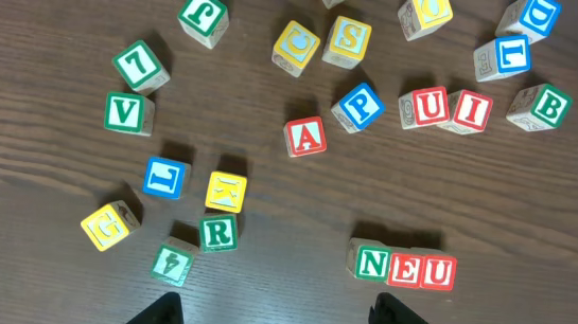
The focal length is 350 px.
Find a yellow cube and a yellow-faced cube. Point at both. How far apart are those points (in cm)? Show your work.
Yellow cube: at (227, 184), depth ≈ 28.7 cm
Yellow-faced cube: at (350, 32), depth ≈ 28.4 cm
Gap in the image plane ≈ 16.2 cm
Depth gap = 28.7 - 28.4 = 0.3 cm
Distance = sqrt(gap in the image plane^2 + depth gap^2) = sqrt(16.2^2 + 0.3^2) = 16.2 cm
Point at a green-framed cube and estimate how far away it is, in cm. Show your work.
Position in the image: (138, 65)
Edges: (126, 80), (156, 58)
Size in pixels = sqrt((156 - 126)^2 + (80 - 58)^2) = 37 px
True size ≈ 3.0 cm
Distance = focal length * true size / size in pixels = 350 * 3.0 / 37 = 28.4 cm
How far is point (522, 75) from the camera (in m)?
0.33
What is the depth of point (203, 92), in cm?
31.0
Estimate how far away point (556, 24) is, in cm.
32.4
